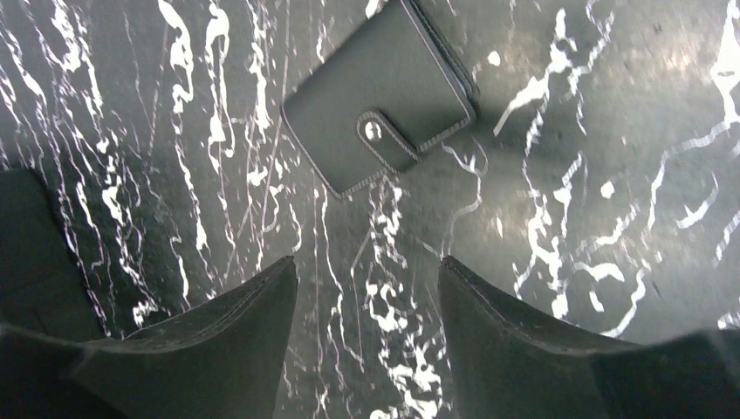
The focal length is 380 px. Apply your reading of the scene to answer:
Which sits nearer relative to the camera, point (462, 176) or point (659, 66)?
point (659, 66)

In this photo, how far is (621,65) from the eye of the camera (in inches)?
6.88

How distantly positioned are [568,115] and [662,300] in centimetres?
11.4

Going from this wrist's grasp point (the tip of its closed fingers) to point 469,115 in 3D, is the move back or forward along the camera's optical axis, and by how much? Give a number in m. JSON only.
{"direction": "forward", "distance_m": 0.048}

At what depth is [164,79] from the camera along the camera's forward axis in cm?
30.1

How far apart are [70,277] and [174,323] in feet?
1.697

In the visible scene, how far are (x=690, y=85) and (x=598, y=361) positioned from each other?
0.184 metres

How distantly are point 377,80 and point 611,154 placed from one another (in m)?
0.128

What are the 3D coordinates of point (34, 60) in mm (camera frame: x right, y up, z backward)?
(-328, 149, -365)

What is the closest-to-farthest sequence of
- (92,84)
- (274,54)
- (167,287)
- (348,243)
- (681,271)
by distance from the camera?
(681,271)
(274,54)
(348,243)
(92,84)
(167,287)

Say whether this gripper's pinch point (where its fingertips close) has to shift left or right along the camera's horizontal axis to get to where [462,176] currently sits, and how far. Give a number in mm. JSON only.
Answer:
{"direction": "right", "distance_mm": 57}

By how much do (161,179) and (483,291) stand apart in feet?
1.097

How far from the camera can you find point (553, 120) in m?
0.195

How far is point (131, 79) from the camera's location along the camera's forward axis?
1.041ft

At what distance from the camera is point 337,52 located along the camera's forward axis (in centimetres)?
21.9

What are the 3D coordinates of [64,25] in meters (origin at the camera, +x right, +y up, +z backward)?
(-0.269, 0.165, -0.329)

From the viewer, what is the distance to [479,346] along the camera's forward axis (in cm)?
9.3

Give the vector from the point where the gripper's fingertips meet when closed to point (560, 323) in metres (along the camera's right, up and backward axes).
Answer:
(0.045, -0.006, 0.064)

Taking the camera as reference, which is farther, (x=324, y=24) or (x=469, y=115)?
(x=324, y=24)

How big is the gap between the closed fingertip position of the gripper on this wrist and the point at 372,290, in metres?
0.143

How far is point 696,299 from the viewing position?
19.6 cm

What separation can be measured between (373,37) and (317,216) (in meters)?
0.132

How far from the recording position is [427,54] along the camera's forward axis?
0.196m

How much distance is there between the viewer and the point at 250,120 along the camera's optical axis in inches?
10.99

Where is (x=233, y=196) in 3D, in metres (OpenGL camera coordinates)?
(-0.114, 0.014, -0.314)

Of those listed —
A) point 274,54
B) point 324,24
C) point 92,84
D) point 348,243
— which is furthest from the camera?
point 92,84

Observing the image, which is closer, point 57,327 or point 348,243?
point 348,243
